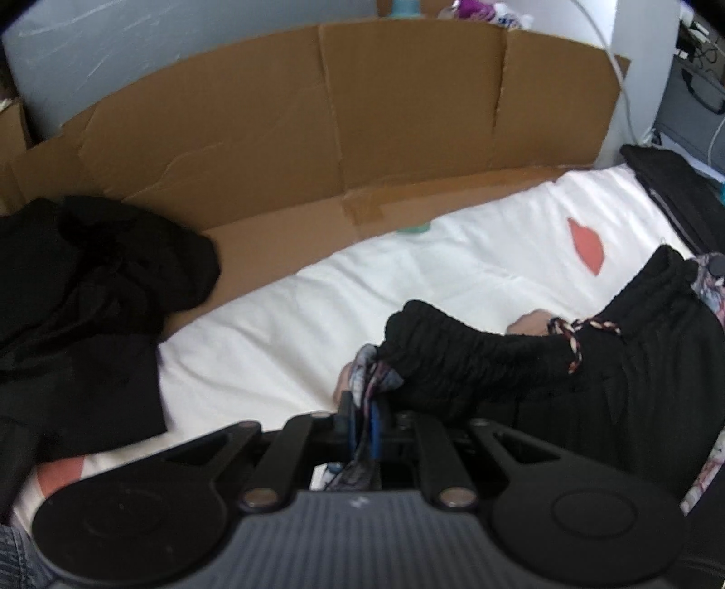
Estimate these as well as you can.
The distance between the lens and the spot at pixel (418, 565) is 1.6 inches.
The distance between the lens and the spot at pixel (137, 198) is 13.2 inches.
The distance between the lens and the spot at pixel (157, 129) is 11.0 inches.
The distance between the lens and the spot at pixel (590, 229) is 13.0 inches.
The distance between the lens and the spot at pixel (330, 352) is 10.6 inches.
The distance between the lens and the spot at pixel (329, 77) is 11.3 inches.
